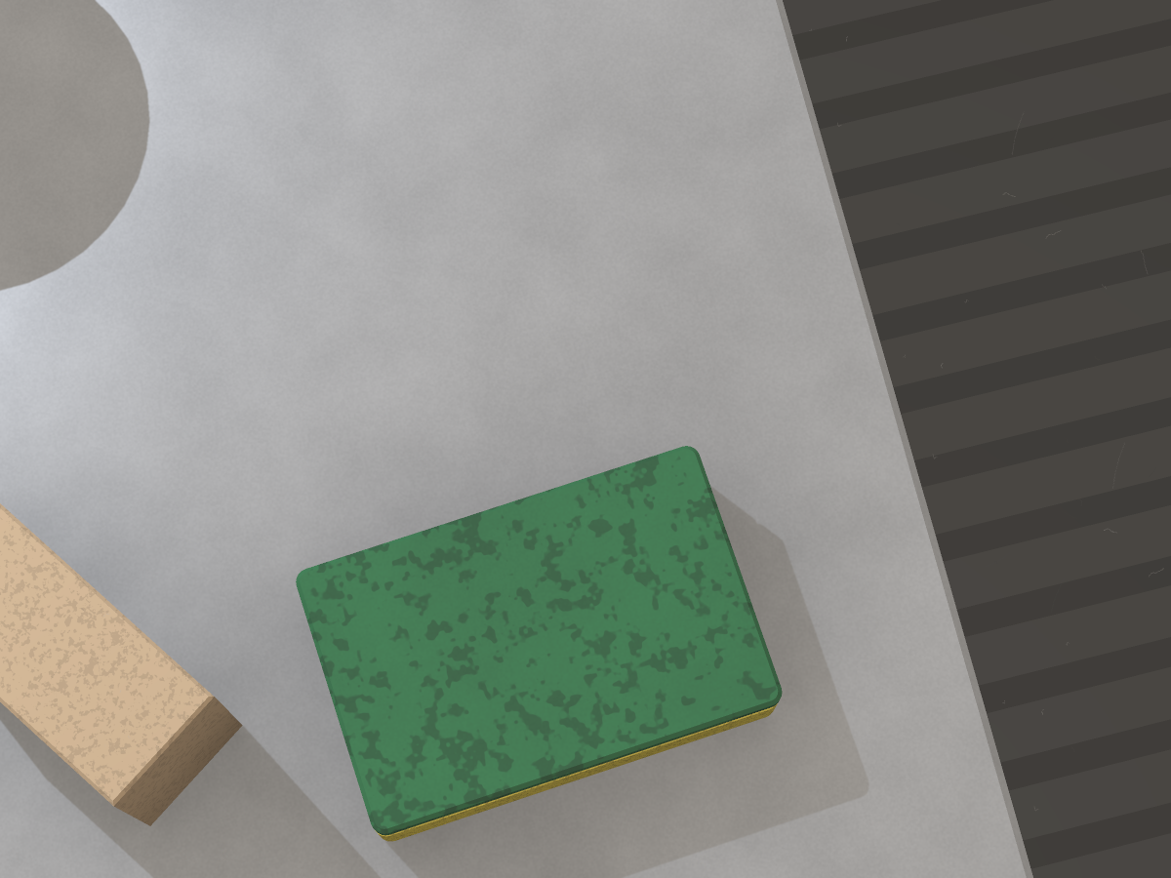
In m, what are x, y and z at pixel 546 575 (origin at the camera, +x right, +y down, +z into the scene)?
(-0.009, 0.031, 0.609)

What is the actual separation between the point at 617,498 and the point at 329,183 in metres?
0.112

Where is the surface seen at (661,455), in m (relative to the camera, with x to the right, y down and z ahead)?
(0.017, 0.004, 0.616)

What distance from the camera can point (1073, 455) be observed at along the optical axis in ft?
4.938

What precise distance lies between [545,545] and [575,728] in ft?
0.139

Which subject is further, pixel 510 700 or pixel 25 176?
pixel 25 176

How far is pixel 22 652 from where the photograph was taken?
1.893 feet

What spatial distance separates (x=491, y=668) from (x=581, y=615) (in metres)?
0.024

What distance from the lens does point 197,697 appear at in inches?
22.64

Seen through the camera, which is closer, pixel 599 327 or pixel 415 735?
pixel 415 735

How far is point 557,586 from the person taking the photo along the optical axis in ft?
1.997

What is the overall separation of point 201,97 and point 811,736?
21.7 cm

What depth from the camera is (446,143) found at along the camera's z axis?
2.161 feet

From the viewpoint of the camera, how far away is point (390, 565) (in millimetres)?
610

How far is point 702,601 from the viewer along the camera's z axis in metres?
0.608

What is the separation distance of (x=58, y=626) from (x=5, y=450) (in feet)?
0.254

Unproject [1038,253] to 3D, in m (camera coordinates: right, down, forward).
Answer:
(0.260, -0.107, 1.532)

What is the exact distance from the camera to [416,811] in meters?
0.597

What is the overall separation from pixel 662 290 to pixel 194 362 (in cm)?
11.5

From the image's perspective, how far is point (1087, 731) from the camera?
1.470 m
